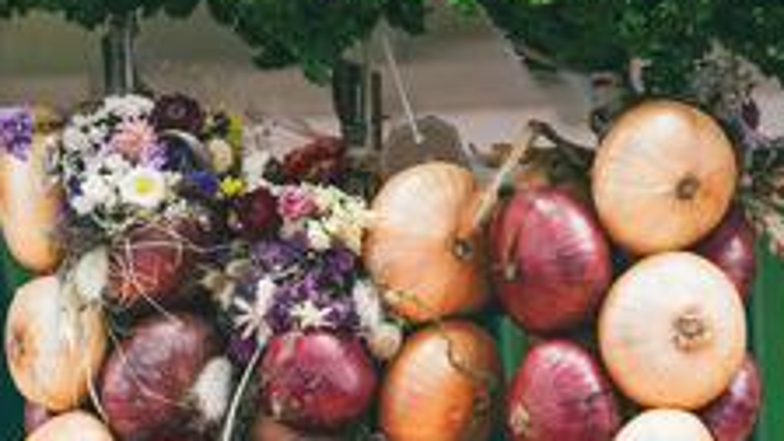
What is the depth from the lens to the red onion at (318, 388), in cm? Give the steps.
Edges: (260, 381), (378, 381)
True span across the view ≈ 12.5 cm
Span in pixels = 378 − 260 = 118 px
Focal length ≈ 2870 px
Depth = focal length × true span ÷ span in pixels = 2870 × 12.5 ÷ 118 = 304.0 cm
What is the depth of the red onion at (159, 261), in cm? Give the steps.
Edges: (108, 263), (201, 263)
True span across the view ≈ 9.9 cm
Span in pixels = 201 − 108 = 93 px
Depth = focal length × true span ÷ span in pixels = 2870 × 9.9 ÷ 93 = 305.5 cm
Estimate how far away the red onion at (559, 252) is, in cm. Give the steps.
Edges: (551, 187), (551, 336)
True span across the view ≈ 15.4 cm
Span in pixels = 336 − 187 = 149 px
Depth = focal length × true span ÷ span in pixels = 2870 × 15.4 ÷ 149 = 296.6 cm
